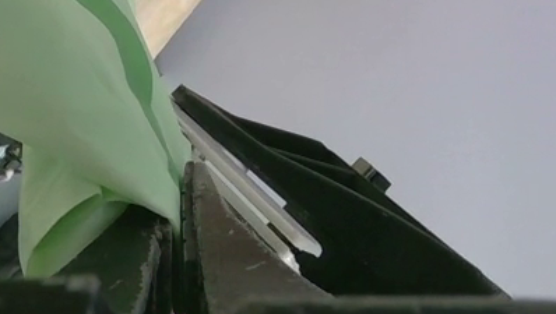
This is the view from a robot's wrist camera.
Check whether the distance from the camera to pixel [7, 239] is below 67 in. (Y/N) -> Y.
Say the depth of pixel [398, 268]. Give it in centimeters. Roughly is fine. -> 22 cm.
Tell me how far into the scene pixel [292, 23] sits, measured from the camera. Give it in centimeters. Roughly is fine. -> 91 cm.
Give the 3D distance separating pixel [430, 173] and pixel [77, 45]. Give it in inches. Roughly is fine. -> 33 in.
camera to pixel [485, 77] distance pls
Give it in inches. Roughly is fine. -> 35 in.
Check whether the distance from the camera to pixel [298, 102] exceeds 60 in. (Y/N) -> N.
